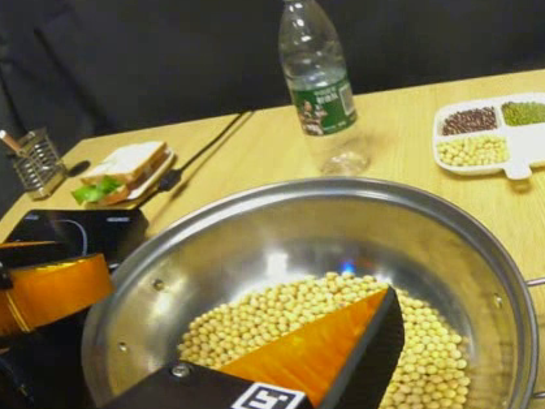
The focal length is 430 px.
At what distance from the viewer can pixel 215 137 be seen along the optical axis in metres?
0.662

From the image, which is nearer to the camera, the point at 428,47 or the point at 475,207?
the point at 475,207

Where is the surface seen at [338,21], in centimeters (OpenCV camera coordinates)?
(8.9, -32.9, 61.4)

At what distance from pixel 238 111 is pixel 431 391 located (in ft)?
2.239

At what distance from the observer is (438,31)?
57.1 centimetres

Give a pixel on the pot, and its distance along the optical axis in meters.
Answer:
(284,236), 0.313 meters

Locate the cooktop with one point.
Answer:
(95, 229)

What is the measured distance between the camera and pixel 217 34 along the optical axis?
69.2 centimetres

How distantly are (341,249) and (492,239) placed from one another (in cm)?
12.8

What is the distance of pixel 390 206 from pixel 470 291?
78mm

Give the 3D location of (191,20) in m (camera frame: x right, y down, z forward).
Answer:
(-0.177, -0.341, 0.686)

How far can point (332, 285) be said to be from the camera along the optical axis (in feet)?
0.967

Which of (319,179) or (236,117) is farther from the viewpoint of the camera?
(236,117)

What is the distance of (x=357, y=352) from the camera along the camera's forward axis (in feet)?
0.388

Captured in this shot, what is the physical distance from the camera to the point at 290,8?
34.8 cm

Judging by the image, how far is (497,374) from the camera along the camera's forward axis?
17.3 cm

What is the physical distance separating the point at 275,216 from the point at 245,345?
0.108m

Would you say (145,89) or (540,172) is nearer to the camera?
(540,172)

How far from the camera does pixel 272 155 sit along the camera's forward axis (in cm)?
54.9
